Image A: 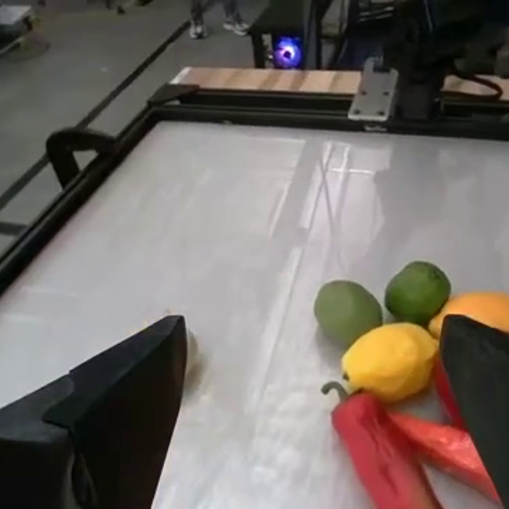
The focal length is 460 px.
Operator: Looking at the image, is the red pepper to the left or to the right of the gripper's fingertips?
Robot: right
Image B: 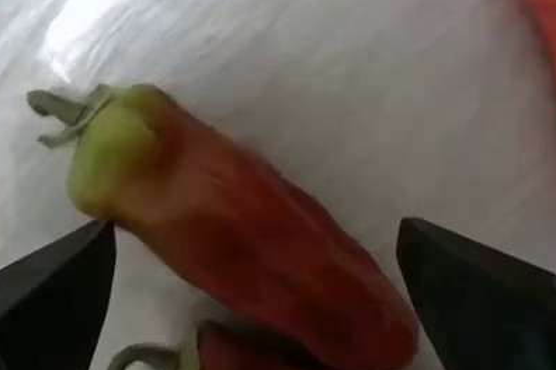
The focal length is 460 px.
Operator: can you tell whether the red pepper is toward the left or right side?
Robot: left
